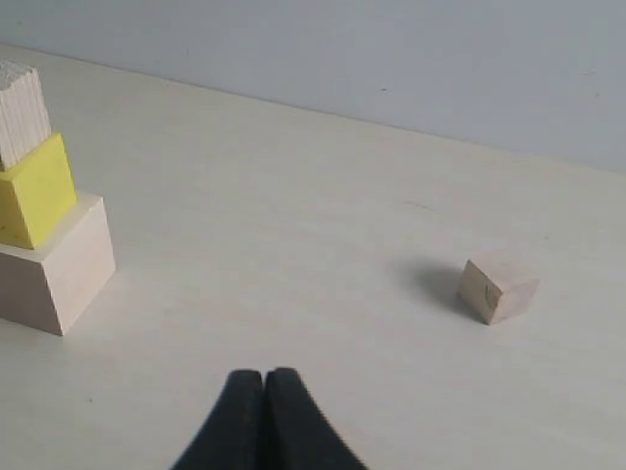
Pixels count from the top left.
Is the list [the yellow cube near <13, 207>, the smaller pale wood cube near <496, 286>] already sorted by image x from largest to smallest, with x growing rightward?
=> No.
If this shot were displayed mirrored, like a selfie preview, is the yellow cube near <13, 207> on the left or right of the smaller pale wood cube near <496, 286>?
=> Right.
If rows were numbered upward starting from the bottom edge, which of the smaller pale wood cube near <496, 286> or the yellow cube near <13, 207> would be in a higher-numbered row?
=> The yellow cube.
